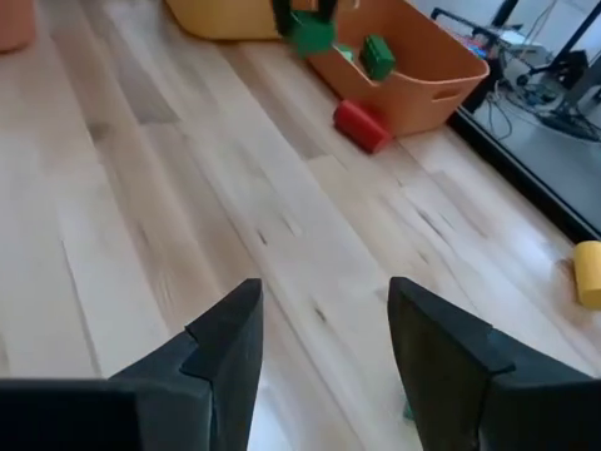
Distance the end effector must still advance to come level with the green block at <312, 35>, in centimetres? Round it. 24 centimetres in the pointing direction.
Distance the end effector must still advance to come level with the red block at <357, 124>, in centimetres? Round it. 34 centimetres in the pointing direction.
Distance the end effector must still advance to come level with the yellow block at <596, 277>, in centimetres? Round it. 22 centimetres in the pointing direction.
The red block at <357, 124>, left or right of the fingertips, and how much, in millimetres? Just about 64 millimetres right.
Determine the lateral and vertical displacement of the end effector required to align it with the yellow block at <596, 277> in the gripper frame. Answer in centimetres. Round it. Move 26 centimetres right and 11 centimetres down.
